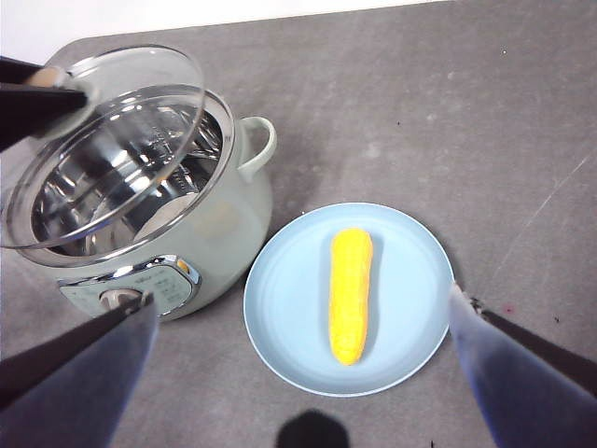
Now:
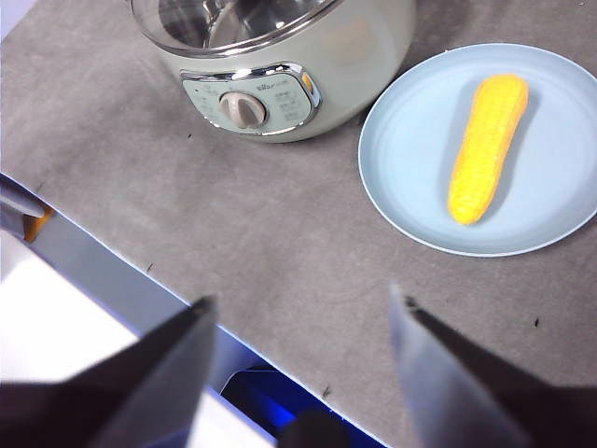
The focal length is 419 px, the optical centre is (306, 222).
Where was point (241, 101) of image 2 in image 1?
[121, 296]
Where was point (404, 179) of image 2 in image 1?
[291, 332]
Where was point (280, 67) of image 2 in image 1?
[156, 260]
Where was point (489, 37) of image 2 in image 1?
[334, 197]
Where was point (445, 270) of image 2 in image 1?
[344, 413]
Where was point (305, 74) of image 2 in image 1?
[180, 260]
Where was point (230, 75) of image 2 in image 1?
[108, 275]
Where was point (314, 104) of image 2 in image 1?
[194, 282]
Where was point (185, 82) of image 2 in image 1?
[62, 288]
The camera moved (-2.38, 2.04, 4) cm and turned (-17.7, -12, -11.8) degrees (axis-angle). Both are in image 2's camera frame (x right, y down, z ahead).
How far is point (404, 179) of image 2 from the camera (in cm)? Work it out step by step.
Same point in image 1: (291, 332)
Lens distortion: small
Without the rotation = (291, 332) rotated by (17.7, 12, 11.8) degrees = (370, 205)
Parallax in x = 370 - 404 = -34 px
Pixels from centre = 370 - 306 = 64 px
Depth = (focal length * move right - pixels from centre * move ahead) / parallax = (419 * (-2.38) - 64 * 4) / (-34) = (-997.22 - 256) / (-34) = -1253.22 / (-34) = 36.9 cm
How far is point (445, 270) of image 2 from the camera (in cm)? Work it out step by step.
Same point in image 1: (344, 413)
Lens distortion: small
Without the rotation = (344, 413) rotated by (17.7, 12, 11.8) degrees = (403, 288)
Parallax in x = 403 - 445 = -42 px
Pixels from centre = 403 - 306 = 97 px
Depth = (focal length * move right - pixels from centre * move ahead) / parallax = (419 * (-2.38) - 97 * 4) / (-42) = (-997.22 - 388) / (-42) = -1385.22 / (-42) = 33.0 cm
